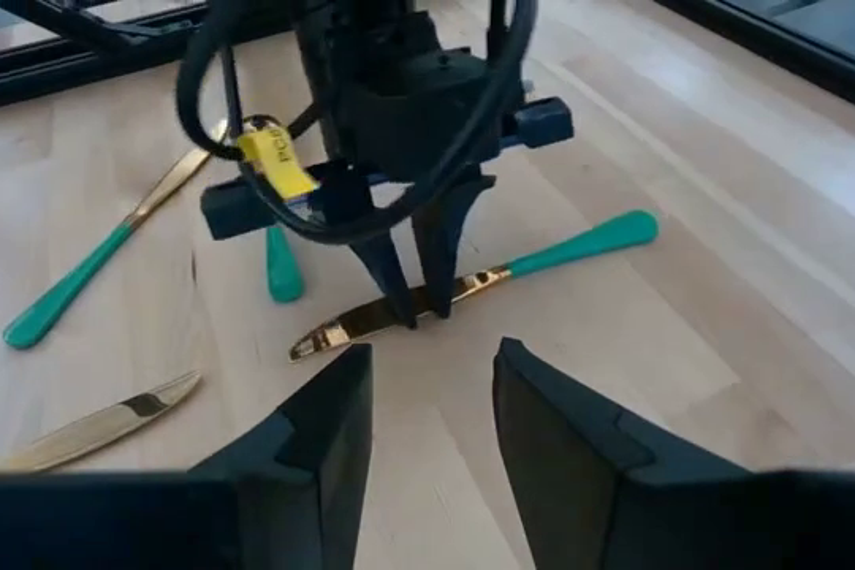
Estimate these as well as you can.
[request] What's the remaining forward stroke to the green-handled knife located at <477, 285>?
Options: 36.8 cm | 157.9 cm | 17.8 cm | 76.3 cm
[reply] 17.8 cm
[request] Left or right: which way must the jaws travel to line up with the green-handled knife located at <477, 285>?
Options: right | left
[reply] right
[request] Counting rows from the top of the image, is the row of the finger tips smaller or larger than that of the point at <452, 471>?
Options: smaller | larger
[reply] smaller
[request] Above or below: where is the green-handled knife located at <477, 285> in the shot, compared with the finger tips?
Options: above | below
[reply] above
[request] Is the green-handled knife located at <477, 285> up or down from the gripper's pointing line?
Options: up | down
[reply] down
